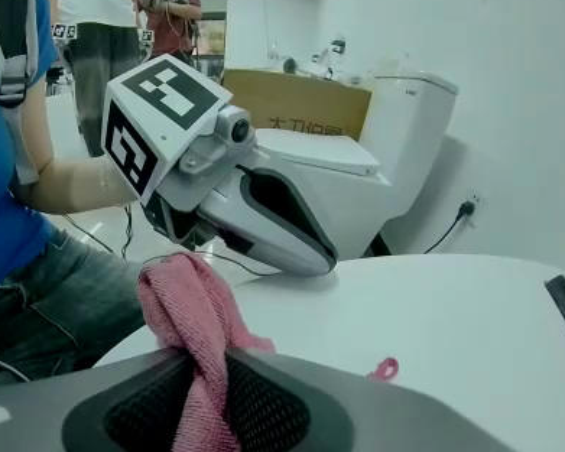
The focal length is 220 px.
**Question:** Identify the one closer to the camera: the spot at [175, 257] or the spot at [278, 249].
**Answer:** The spot at [175, 257].

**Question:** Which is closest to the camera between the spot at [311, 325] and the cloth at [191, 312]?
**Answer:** The cloth at [191, 312].

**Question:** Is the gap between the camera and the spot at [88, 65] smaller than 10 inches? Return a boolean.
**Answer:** False

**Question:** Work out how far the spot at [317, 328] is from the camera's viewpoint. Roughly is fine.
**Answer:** Around 6 inches.

